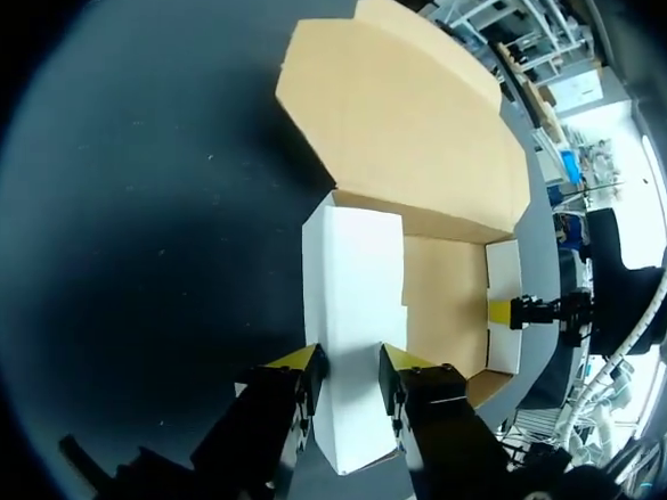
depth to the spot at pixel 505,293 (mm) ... 196
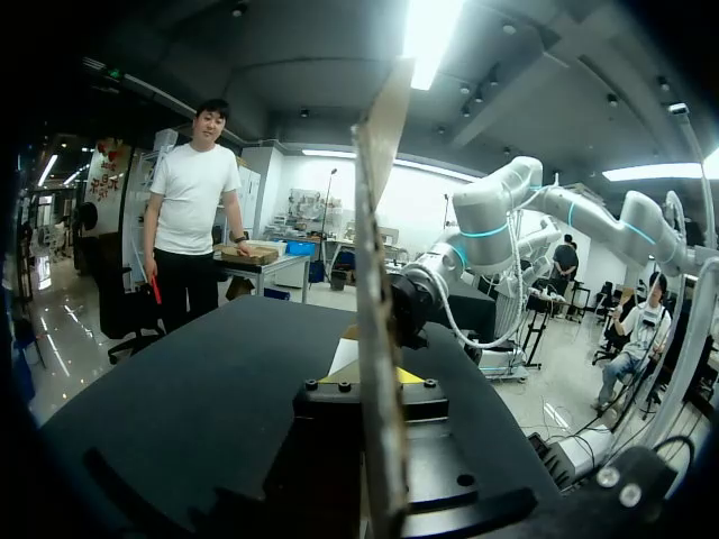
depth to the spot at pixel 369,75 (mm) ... 2422
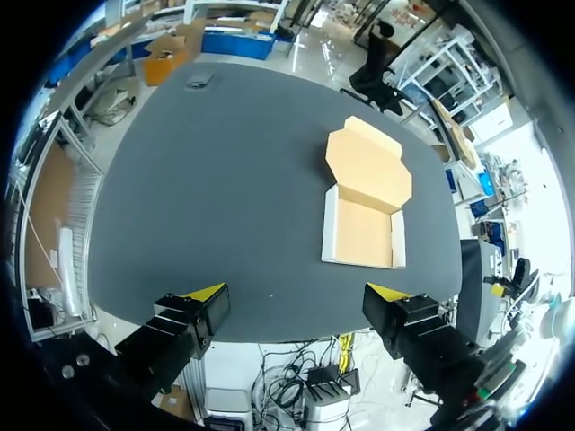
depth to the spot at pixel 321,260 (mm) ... 350
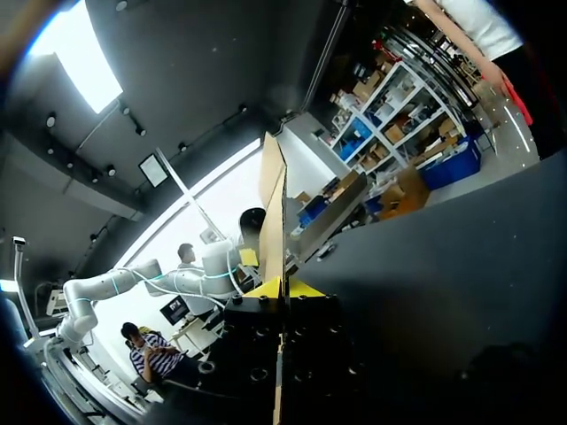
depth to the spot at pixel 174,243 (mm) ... 3021
